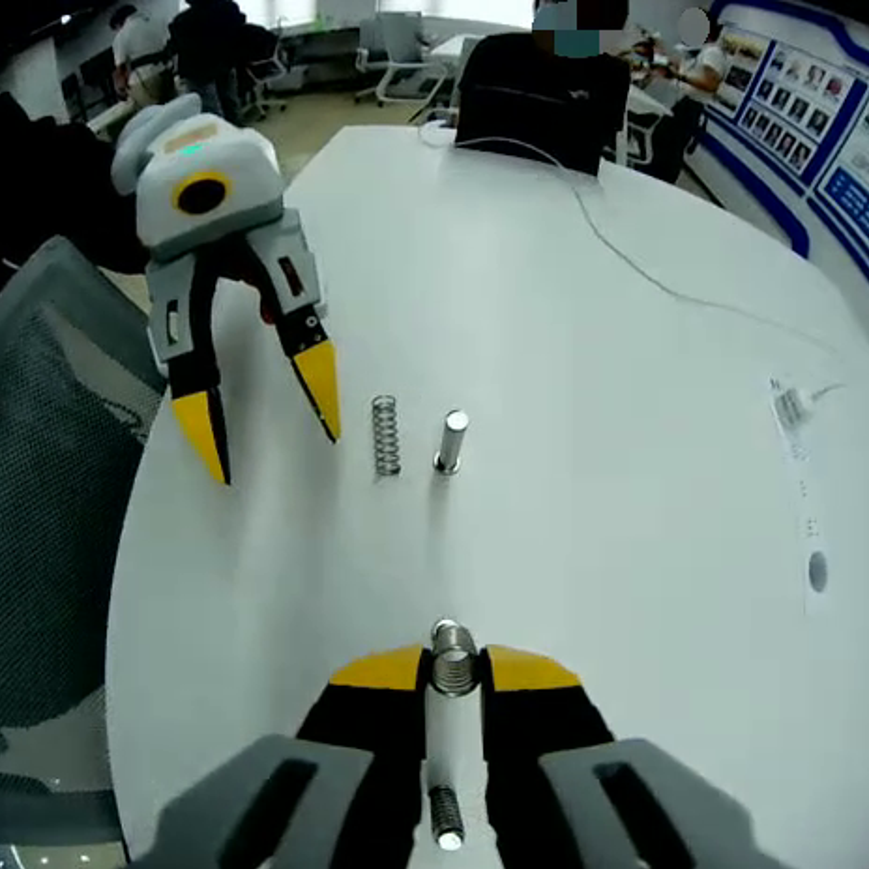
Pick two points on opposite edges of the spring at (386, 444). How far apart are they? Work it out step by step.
Physical span ≈ 5.3 cm
Edge pixels: (383, 395), (388, 474)
Span in pixels = √((388 - 383)² + (474 - 395)²) = 79 px
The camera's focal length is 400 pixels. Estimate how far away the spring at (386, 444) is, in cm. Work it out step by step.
Depth = focal length × physical span / span in pixels = 400 × 5.3 / 79 = 26.8 cm
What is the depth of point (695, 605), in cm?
23.1
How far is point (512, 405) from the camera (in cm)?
27.6
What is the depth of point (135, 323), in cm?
21.8
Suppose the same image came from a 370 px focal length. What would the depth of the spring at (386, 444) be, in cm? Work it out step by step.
Depth = focal length × physical span / span in pixels = 370 × 5.3 / 79 = 24.8 cm
